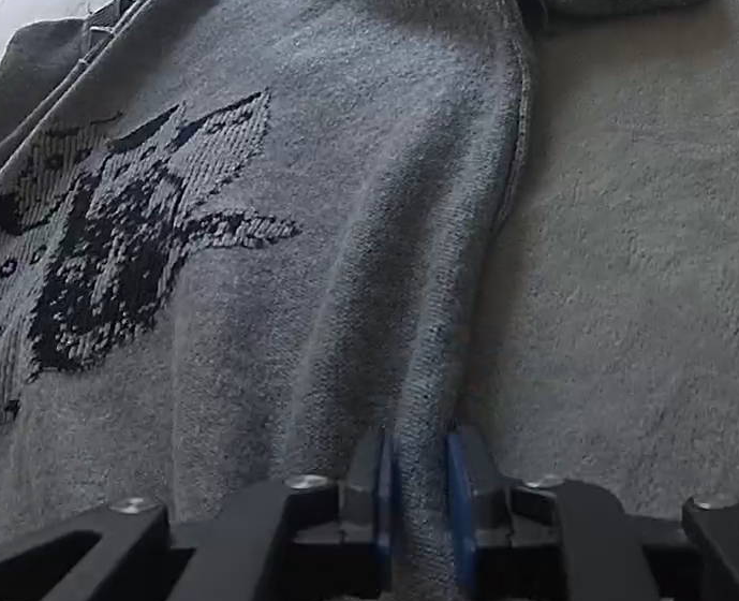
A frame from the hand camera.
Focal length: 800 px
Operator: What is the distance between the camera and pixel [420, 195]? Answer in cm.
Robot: about 19 centimetres
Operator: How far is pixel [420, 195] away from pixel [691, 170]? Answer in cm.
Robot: about 6 centimetres
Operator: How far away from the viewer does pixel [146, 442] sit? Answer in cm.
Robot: about 19 centimetres
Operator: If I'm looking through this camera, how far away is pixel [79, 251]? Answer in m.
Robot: about 0.30 metres
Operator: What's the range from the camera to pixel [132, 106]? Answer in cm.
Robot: about 35 centimetres
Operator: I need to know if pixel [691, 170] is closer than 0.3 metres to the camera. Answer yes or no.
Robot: yes
